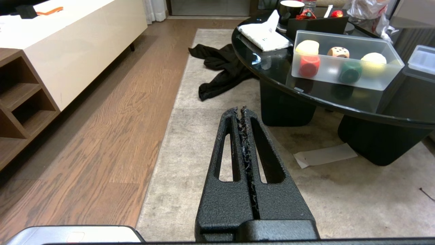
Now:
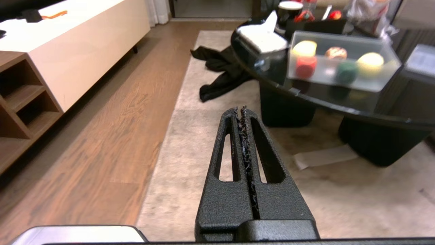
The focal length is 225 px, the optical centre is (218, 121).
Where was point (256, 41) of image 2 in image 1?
[258, 39]
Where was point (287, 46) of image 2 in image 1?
[289, 45]
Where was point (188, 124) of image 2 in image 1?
[188, 123]
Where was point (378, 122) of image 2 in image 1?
[383, 122]
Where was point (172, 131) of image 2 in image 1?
[172, 131]
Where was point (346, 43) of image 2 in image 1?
[348, 42]
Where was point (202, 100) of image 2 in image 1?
[201, 99]
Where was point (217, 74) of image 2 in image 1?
[216, 72]
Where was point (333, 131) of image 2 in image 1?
[333, 130]
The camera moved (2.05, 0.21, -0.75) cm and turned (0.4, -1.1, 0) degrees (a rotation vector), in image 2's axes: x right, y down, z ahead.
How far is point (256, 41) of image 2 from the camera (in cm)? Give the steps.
Same point in image 1: (258, 39)
Lens distortion: small
Corrected for the turn = (258, 39) rotated by (-0.4, 1.1, 0) degrees = (262, 40)
Shift in x = 262 - 256 = 6 px, too small to triangulate
Depth ≈ 77.1 cm
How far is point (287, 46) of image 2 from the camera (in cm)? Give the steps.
Same point in image 1: (289, 45)
Lens distortion: small
Corrected for the turn = (289, 45) rotated by (-0.4, 1.1, 0) degrees = (294, 46)
Shift in x = 294 - 287 = 7 px, too small to triangulate
Depth ≈ 77.2 cm
